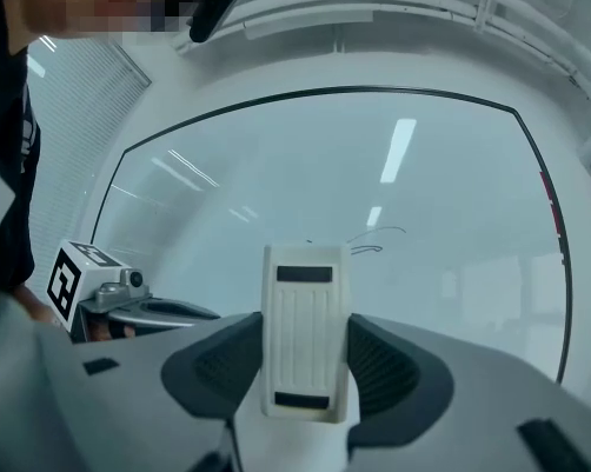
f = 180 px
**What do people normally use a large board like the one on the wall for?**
It is normally used for writing and drawing with markers that can be wiped off.

**Depth reading at point (233, 194)? Give it in centimeters. Just the number.**
63.5

**Need depth of point (337, 311) from the camera. Give it in centimeters. Just the number.**
9.5

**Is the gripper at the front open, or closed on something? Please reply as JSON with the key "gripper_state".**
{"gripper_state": "closed on an object"}

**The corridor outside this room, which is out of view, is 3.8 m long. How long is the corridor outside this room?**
3.8 m long

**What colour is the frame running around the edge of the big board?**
The frame around the board is black.

**What distance separates the eraser @ (305, 310) from the camera? Give it in centimeters. Just the number.**
9.6

